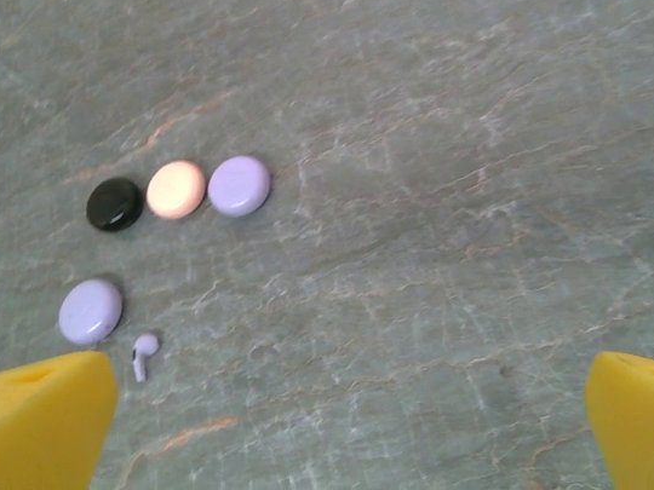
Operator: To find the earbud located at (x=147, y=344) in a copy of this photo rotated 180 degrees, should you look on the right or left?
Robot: right
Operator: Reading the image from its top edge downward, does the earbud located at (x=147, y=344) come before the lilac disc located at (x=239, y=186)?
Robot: no
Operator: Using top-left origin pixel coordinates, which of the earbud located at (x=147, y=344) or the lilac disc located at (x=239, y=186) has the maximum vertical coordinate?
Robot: the earbud
